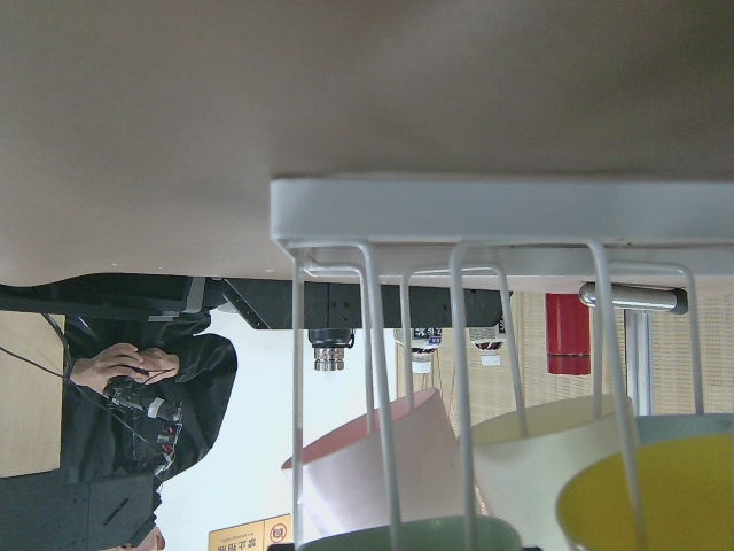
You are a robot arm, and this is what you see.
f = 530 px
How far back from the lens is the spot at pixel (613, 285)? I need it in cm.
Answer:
54.5 centimeters
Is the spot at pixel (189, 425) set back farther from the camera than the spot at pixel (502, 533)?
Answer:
yep
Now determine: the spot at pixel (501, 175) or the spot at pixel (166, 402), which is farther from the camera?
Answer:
the spot at pixel (166, 402)
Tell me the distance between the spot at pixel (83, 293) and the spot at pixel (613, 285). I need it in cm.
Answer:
49.6 centimeters
